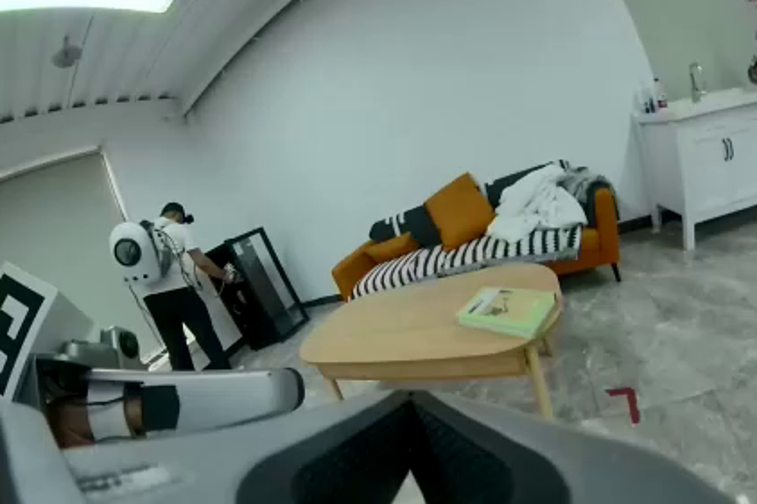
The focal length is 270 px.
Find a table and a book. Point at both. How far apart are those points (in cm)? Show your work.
Table: pixel (395, 339), depth ≈ 82.4 cm
Book: pixel (510, 312), depth ≈ 66.7 cm
Offset in the image plane ≈ 32.3 cm
Depth offset = 82.4 - 66.7 = 15.7 cm
Straight-line distance = √(offset in the image plane² + depth offset²) = √(32.3² + 15.7²) = 35.9 cm
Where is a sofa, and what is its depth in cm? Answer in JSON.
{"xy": [460, 208], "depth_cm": 169.5}
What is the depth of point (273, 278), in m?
2.437
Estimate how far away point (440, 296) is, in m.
0.979
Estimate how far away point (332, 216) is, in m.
2.406
